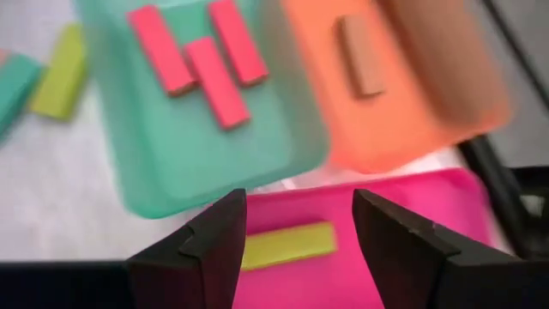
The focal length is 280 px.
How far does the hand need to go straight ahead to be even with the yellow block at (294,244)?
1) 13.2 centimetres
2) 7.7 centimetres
2
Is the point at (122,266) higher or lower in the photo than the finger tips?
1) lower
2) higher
1
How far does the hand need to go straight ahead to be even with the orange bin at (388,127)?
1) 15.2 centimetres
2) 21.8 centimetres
1
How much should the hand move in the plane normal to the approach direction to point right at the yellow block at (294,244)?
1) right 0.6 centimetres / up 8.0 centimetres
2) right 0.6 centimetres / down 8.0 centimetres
2
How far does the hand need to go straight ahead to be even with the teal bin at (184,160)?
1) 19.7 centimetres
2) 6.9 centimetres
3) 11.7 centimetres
3
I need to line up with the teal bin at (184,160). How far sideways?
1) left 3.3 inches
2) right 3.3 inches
1
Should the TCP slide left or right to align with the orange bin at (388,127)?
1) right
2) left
1
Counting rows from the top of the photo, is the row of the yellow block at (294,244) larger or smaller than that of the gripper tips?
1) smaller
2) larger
2
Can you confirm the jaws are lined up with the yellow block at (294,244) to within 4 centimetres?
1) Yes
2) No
2
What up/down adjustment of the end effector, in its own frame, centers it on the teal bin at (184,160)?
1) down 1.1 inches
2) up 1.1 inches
1
